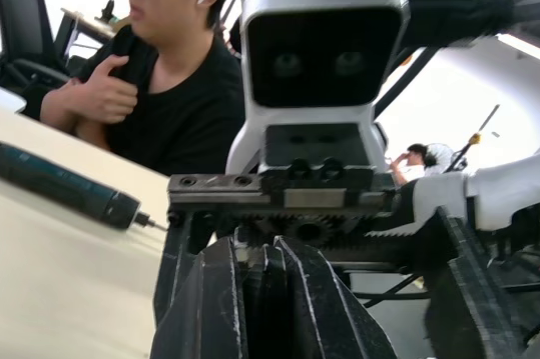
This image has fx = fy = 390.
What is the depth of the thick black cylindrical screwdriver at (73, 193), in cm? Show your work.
Actual size ≈ 3.7 cm
Edges: (68, 206), (81, 176)
Apparent size = √((81 − 68)² + (206 − 176)²) = 33 px
Depth = focal length × actual size / apparent size = 390 × 3.7 / 33 = 43.7 cm
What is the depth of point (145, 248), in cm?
44.9
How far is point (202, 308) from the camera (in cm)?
6.4
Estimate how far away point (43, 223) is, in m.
0.394
